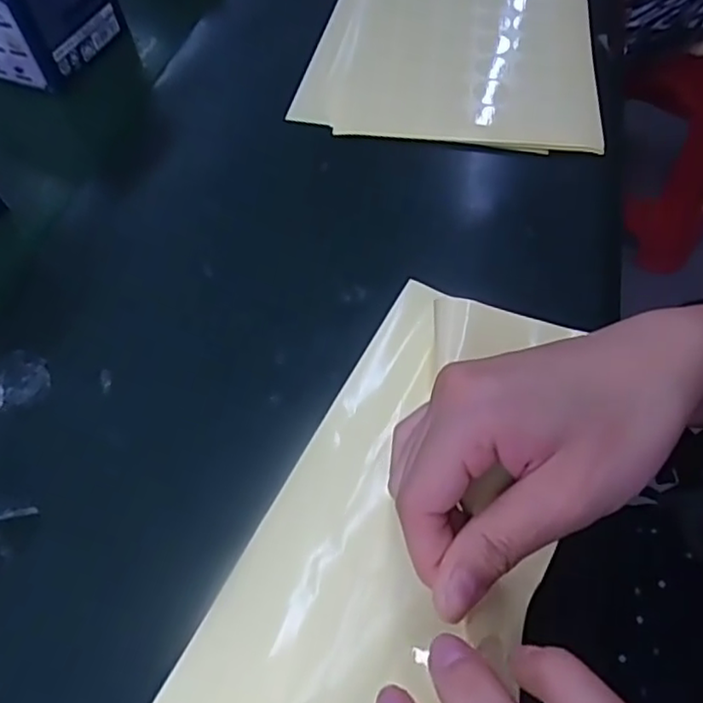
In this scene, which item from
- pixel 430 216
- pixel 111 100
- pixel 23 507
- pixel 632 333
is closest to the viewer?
pixel 632 333

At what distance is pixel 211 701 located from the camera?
0.259 metres

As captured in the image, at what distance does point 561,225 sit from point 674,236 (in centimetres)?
24.9

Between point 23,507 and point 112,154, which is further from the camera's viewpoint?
point 112,154

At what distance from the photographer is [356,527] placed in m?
0.280

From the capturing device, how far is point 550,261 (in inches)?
51.86

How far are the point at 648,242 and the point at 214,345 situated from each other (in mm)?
1203

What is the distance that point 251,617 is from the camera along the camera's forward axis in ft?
0.897

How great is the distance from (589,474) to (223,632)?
0.517 feet

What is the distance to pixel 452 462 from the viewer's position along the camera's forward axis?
0.197 m

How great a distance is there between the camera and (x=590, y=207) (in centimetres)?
122.3

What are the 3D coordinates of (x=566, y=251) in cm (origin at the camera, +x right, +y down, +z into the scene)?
(44.7, -20.7, 130.2)

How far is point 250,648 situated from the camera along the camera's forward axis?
0.266m

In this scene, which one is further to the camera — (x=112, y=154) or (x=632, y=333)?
(x=112, y=154)

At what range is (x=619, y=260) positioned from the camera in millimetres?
1317

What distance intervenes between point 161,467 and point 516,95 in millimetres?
303

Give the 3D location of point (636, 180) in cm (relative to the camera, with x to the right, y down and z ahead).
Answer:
(55.0, -32.9, 118.1)

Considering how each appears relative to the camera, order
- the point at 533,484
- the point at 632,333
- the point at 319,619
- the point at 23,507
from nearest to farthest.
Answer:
the point at 533,484
the point at 632,333
the point at 319,619
the point at 23,507

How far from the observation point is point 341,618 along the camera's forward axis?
26.3 cm

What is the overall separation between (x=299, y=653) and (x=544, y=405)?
13.8cm

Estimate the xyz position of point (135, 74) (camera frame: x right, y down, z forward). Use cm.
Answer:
(-16.1, -20.9, 48.7)

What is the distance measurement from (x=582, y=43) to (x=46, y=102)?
1.324 feet

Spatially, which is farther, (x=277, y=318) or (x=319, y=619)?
(x=277, y=318)
